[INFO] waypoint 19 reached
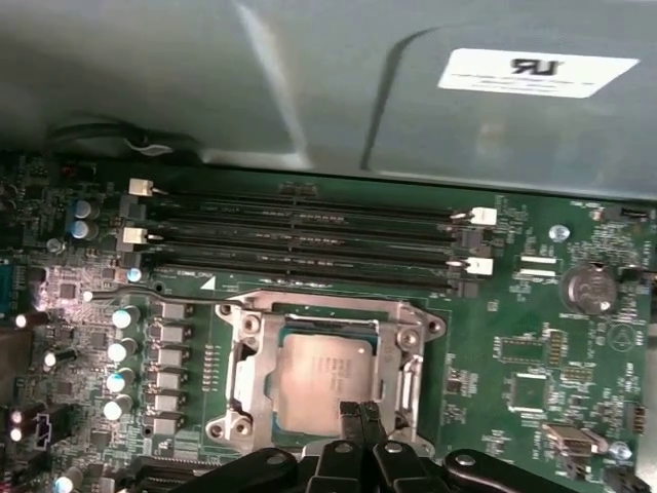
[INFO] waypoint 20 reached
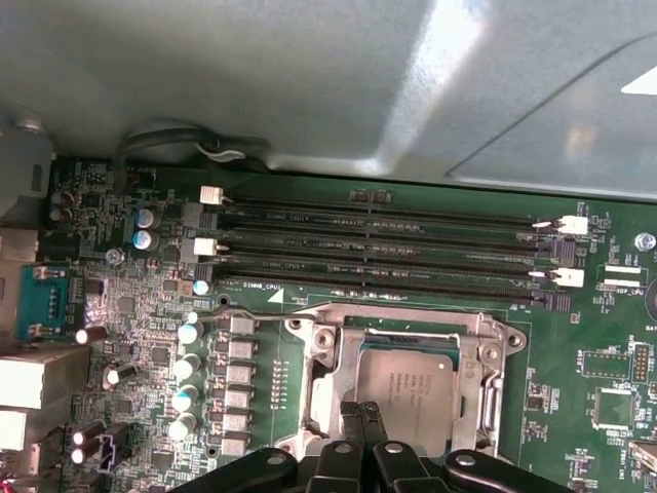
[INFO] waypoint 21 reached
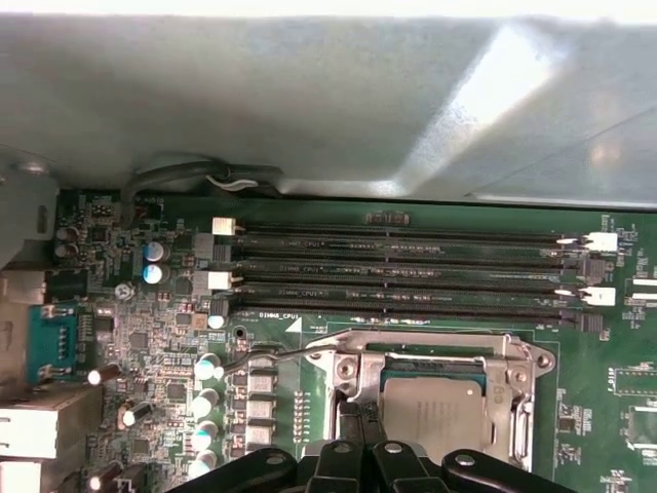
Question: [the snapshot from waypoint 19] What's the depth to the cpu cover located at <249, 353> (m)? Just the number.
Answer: 0.183

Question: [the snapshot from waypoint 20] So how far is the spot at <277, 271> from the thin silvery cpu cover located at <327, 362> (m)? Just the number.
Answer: 0.044

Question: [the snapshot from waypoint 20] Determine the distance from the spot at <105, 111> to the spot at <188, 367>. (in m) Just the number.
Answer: 0.102

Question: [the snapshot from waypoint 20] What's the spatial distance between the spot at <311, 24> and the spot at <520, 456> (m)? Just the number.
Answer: 0.185

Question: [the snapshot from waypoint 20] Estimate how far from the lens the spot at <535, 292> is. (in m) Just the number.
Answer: 0.167

